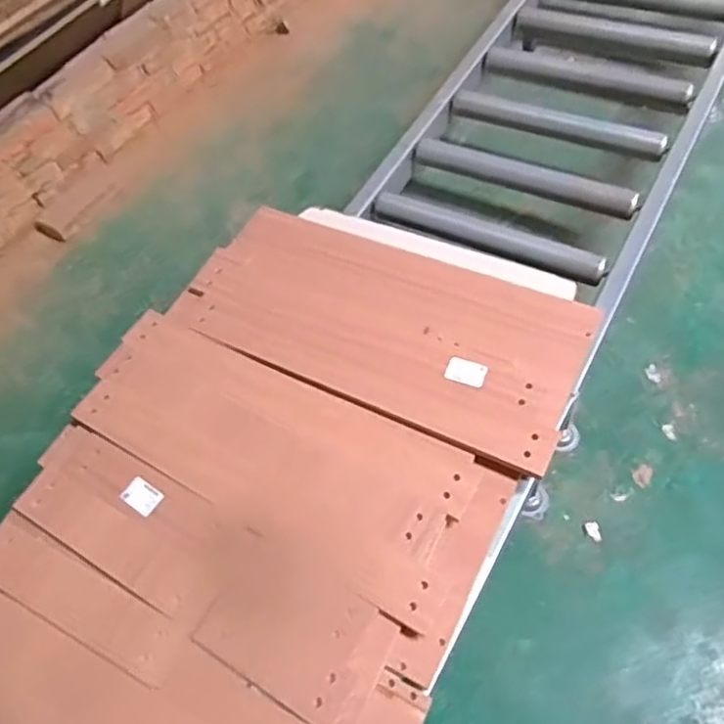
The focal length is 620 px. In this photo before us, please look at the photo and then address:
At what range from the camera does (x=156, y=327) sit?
117.8cm

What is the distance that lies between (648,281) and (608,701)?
0.942 meters

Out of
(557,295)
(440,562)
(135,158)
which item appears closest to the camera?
(440,562)

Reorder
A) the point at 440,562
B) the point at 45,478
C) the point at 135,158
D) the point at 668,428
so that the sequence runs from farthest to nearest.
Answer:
the point at 135,158
the point at 668,428
the point at 45,478
the point at 440,562

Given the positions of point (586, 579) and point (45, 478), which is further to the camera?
point (586, 579)

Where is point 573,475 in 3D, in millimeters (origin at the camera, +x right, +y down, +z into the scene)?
(445, 239, 1307)

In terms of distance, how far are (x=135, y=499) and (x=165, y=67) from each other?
1.702m

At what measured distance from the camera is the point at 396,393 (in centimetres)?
102.5

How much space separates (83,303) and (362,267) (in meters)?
0.918

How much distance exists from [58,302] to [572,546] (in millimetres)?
1442

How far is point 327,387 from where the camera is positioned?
104.9 cm

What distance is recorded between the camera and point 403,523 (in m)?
0.913

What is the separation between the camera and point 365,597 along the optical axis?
864mm

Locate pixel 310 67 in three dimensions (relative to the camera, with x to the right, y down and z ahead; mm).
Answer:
(-202, -1160, 2448)

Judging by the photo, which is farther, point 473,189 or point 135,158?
point 135,158

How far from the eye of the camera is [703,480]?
4.242 ft

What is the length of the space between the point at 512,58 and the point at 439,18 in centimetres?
102.3

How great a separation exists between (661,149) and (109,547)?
4.447 ft

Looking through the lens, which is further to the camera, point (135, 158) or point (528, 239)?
point (135, 158)

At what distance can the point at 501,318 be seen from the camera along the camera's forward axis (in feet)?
3.647

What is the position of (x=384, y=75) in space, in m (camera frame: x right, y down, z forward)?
(0.082, -1.027, 2.233)

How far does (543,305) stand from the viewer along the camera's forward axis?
1.130 metres

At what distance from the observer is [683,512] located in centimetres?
125.9
